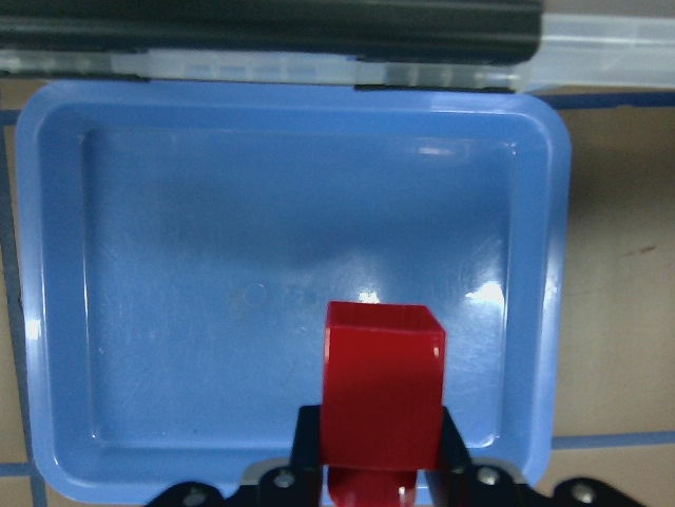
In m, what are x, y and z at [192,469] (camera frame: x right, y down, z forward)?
(-0.100, 0.145, 0.326)

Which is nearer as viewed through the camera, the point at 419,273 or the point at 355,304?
the point at 355,304

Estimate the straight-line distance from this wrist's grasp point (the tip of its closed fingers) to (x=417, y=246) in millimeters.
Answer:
182

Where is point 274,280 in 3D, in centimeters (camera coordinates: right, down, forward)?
(-4.5, 1.8, 32.5)

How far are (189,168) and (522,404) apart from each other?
26.7 centimetres

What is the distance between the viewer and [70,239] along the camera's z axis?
0.309m

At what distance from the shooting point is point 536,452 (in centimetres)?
31.5

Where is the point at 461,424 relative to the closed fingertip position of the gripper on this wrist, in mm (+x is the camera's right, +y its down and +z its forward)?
(72, 61, 180)

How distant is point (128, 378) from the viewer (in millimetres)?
328

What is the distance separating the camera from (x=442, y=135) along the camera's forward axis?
0.317 m

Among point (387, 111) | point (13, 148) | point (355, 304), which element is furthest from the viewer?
point (13, 148)

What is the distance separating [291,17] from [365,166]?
0.176 m

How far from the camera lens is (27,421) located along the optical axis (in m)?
0.330

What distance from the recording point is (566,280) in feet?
1.095

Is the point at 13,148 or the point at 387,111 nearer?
the point at 387,111

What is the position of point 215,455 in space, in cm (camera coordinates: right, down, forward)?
(-8.6, 13.8, 33.2)

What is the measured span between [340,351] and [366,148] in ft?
0.688

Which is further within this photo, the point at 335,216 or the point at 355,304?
the point at 335,216

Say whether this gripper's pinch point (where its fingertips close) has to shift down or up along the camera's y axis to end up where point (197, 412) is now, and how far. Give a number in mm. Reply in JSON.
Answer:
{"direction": "down", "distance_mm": 50}

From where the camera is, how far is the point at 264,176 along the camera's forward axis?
12.52 inches

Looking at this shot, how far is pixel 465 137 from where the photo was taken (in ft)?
1.046

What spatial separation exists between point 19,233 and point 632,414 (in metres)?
0.436

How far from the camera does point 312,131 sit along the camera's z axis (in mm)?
312

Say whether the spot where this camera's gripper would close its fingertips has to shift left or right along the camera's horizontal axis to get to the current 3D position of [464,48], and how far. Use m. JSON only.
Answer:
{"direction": "right", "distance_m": 0.026}

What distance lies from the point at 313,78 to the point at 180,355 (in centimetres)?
23.3

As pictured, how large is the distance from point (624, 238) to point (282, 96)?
247 millimetres

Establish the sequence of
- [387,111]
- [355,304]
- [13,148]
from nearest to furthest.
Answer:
1. [355,304]
2. [387,111]
3. [13,148]
